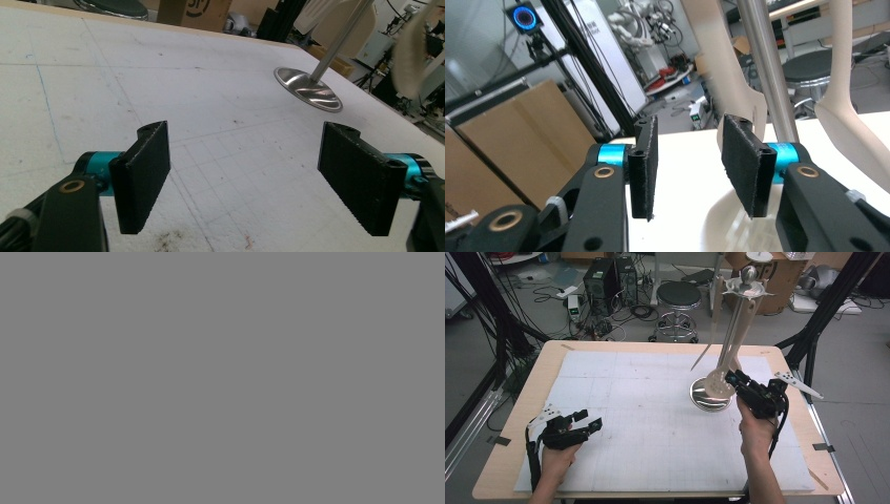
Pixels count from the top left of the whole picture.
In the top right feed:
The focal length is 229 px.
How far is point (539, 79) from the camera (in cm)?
209.9
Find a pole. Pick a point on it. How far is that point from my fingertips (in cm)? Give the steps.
Where the fingertips would meet: pixel (685, 138), depth ≈ 11.2 cm
Pole: pixel (764, 68), depth ≈ 17.5 cm
Ahead = object depth − fingertip depth = 17.5 − 11.2 = 6.3 cm
Right of the fingertips ≈ 6.6 cm
Down from the fingertips ≈ -5.0 cm
Total distance = √(ahead² + right² + down²) = √(6.3² + 6.6² + (-5.0)²) = 10.4 cm
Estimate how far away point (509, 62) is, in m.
2.397
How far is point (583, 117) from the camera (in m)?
2.198
